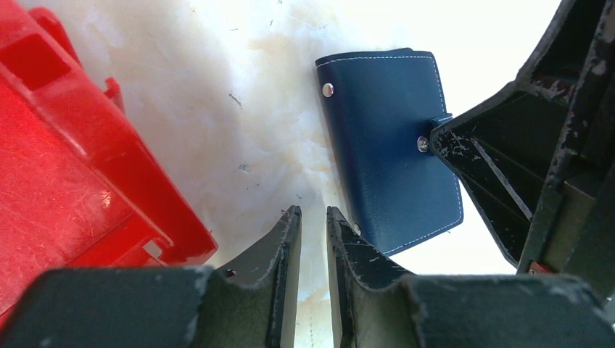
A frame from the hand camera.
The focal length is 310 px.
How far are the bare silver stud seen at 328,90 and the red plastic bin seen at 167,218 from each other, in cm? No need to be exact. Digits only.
10
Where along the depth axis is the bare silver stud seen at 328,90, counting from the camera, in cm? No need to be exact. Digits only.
15
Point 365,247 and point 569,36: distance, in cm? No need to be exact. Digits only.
8
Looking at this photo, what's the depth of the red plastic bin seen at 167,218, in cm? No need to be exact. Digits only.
8
